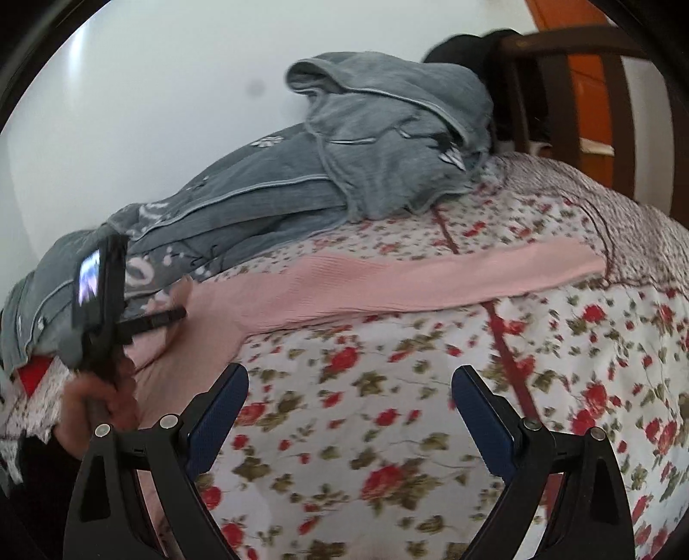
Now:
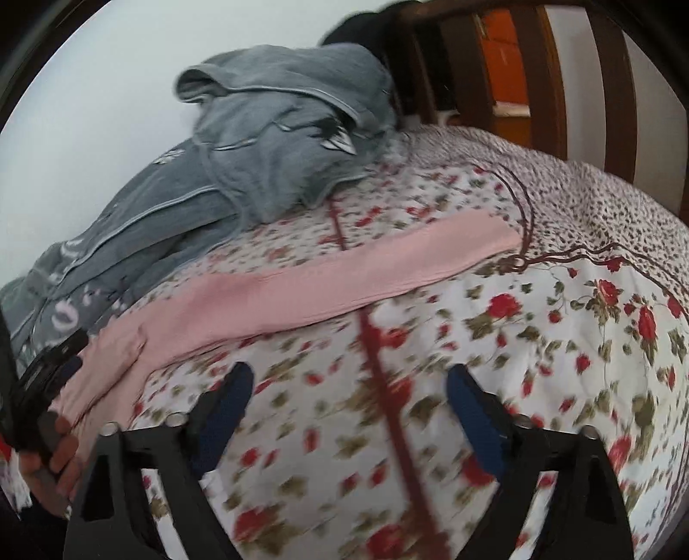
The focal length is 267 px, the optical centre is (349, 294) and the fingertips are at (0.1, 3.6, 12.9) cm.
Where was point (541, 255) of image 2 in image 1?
[620, 279]
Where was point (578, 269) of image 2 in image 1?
[645, 293]
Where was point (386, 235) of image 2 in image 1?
[494, 247]
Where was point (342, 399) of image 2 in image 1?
[478, 369]
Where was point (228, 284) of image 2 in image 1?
[343, 267]
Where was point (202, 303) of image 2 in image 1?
[314, 279]
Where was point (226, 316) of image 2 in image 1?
[344, 294]
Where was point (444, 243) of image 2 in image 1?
[546, 260]
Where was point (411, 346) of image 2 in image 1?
[531, 333]
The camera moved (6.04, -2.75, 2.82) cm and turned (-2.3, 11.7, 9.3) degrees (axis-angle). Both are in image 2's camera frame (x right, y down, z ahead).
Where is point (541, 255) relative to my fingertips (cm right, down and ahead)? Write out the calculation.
Match in image 1: (620, 279)
Lens distortion: too large to triangulate
Estimated depth ≈ 16.1 cm
Right of the camera ≈ 14.4 cm
Down from the camera ≈ -2.9 cm
Offset = (right, down, depth) - fingertips = (14.4, -2.9, 16.1) - (0.1, 3.6, 12.9) = (14.3, -6.5, 3.2) cm
If I closed now, would that point be between the fingertips? no
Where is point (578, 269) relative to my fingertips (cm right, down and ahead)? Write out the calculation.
Match in image 1: (645, 293)
Lens distortion: too large to triangulate
Estimated depth ≈ 13.4 cm
Right of the camera ≈ 15.9 cm
Down from the camera ≈ -1.7 cm
Offset = (right, down, depth) - fingertips = (15.9, -1.7, 13.4) - (0.1, 3.6, 12.9) = (15.8, -5.3, 0.5) cm
If I closed now, would that point be between the fingertips? no
